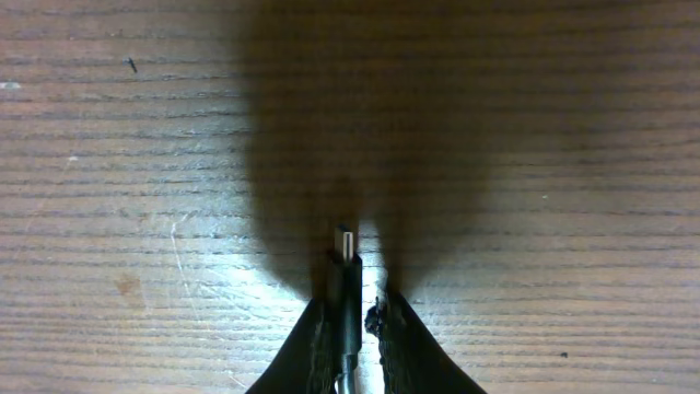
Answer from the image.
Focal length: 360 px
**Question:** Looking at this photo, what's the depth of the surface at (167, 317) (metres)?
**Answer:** About 0.099 m.

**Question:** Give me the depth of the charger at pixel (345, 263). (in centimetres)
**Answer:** That's 8.7 cm.

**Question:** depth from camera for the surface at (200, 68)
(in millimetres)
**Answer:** It's roughly 70 mm from the lens.

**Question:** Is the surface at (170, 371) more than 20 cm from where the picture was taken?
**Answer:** Nope.

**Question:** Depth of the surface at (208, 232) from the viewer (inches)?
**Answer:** 3.4 in or so.

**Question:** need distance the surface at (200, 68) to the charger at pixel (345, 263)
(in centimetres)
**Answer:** ~5.3 cm

